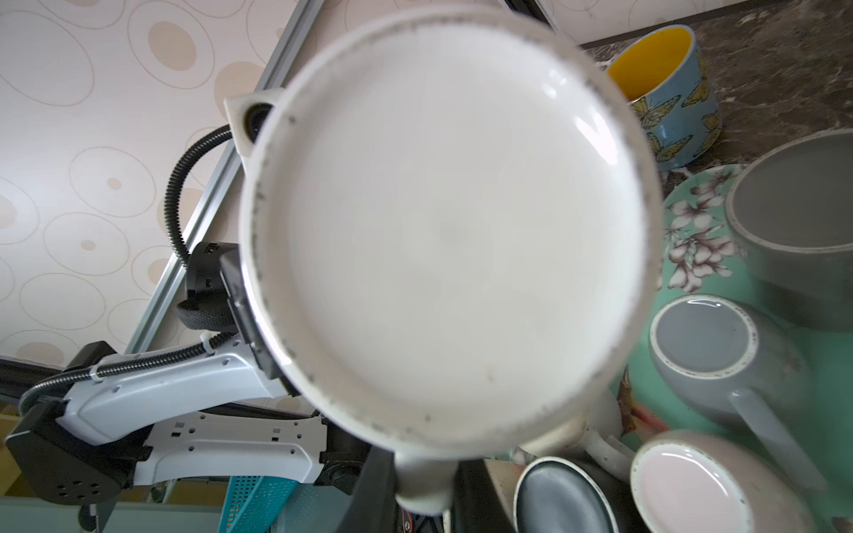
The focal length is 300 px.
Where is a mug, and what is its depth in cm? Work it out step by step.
Position in the image: (662, 58)
Endpoints: (642, 38), (704, 152)
Size in the image = √((704 − 642)² + (152 − 38)²) = 130 px
Actual size ≈ 13.1 cm
Depth = focal length × actual size ÷ size in the image = 300 × 13.1 ÷ 130 = 30.2 cm
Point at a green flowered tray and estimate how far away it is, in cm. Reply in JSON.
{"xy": [703, 265], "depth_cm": 28.8}
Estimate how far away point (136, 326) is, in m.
0.56
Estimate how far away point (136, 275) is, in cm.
53.2
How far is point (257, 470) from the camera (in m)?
0.37
